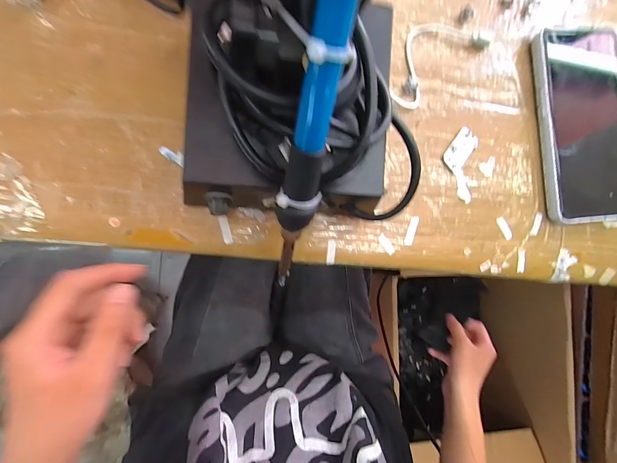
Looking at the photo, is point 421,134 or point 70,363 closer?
point 70,363

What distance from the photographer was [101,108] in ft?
0.704

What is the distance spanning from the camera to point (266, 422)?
316 mm

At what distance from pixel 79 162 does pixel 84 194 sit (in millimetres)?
22

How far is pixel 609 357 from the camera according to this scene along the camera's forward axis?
0.678 metres

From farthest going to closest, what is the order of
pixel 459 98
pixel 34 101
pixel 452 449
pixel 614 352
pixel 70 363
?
pixel 614 352 → pixel 452 449 → pixel 459 98 → pixel 34 101 → pixel 70 363

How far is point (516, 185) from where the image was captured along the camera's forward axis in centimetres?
25.8

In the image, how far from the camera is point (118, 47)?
0.216 metres

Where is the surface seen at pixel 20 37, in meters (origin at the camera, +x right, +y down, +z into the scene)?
(-0.200, -0.135, 0.209)

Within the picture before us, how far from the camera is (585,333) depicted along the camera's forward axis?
0.722m

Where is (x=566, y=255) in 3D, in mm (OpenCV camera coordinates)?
(224, 21, 262)

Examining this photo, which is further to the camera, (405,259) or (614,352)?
(614,352)

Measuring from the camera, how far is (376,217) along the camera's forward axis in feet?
0.679

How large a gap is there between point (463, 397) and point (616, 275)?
21.0 centimetres

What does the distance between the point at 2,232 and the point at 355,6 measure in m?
0.256

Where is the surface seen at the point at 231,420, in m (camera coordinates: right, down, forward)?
(-0.080, 0.196, 0.312)

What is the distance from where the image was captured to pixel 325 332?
1.348 feet

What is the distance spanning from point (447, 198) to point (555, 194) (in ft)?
0.302

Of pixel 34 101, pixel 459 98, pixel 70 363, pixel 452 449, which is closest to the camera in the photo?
pixel 70 363

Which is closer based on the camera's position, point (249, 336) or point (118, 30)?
point (118, 30)

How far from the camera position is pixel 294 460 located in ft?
0.938

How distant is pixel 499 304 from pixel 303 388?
711mm

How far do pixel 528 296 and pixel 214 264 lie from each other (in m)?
0.788
